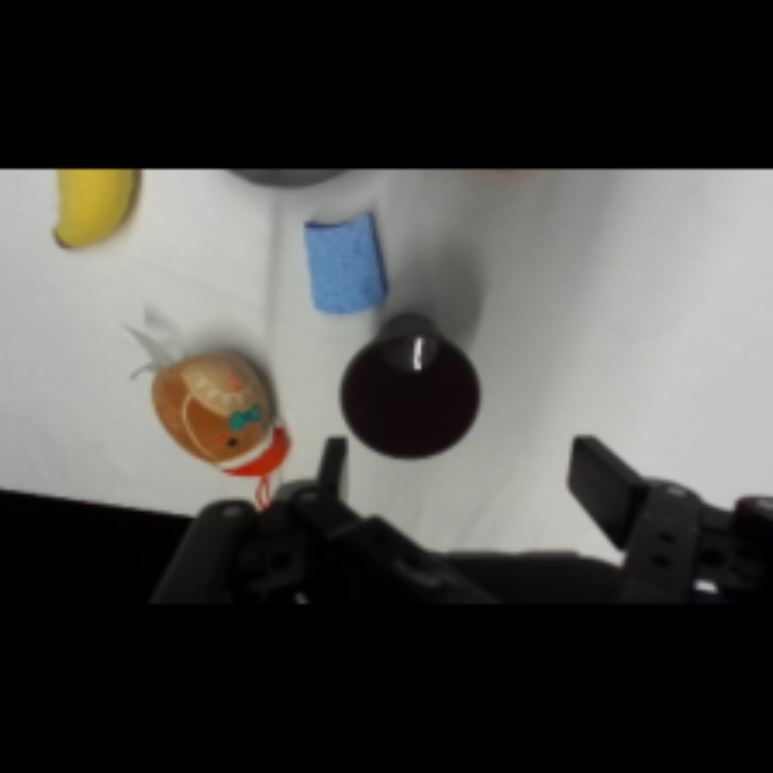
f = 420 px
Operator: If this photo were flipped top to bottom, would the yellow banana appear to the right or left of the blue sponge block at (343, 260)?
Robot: Left.
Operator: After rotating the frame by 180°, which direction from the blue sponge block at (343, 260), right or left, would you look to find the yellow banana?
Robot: Right.
